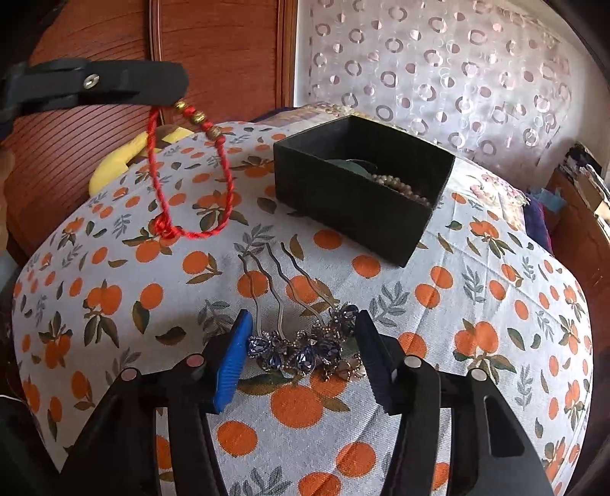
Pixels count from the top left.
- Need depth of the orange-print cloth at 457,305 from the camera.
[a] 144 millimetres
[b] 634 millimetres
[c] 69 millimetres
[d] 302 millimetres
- [a] 144 millimetres
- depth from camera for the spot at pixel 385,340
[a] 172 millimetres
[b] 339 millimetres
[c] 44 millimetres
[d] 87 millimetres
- [d] 87 millimetres
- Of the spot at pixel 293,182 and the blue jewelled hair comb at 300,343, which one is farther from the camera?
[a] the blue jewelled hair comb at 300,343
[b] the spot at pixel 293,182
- [b] the spot at pixel 293,182
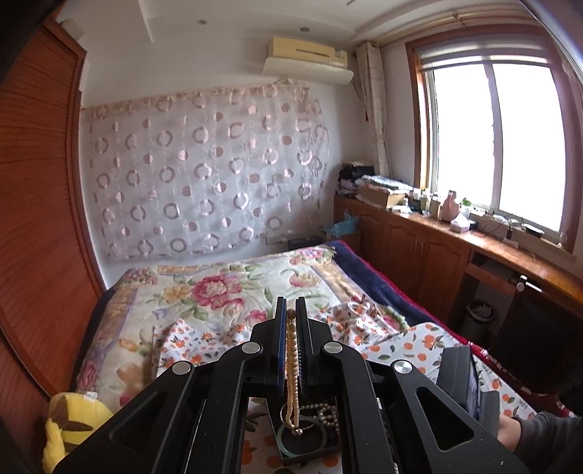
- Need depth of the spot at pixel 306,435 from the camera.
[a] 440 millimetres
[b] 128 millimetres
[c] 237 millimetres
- [c] 237 millimetres
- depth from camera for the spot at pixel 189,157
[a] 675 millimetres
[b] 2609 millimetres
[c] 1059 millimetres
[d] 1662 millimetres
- [d] 1662 millimetres
